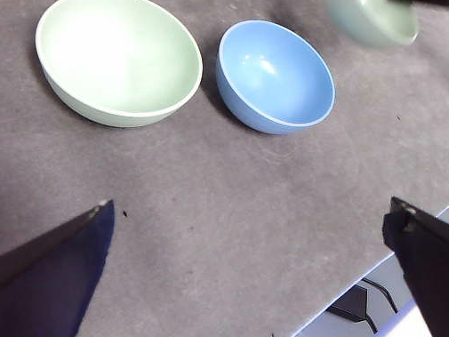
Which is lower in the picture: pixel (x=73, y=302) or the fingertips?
Pixel (x=73, y=302)
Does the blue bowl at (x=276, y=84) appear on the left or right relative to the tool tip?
right
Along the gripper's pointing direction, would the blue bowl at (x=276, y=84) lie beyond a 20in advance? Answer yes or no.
No
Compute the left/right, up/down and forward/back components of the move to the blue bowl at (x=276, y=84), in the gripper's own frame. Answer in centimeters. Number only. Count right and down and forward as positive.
2.7, 4.3, 35.8
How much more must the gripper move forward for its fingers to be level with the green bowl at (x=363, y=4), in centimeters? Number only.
31.9
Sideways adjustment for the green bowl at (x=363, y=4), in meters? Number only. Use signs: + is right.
0.110
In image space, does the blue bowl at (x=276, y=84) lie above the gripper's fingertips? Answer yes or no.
Yes
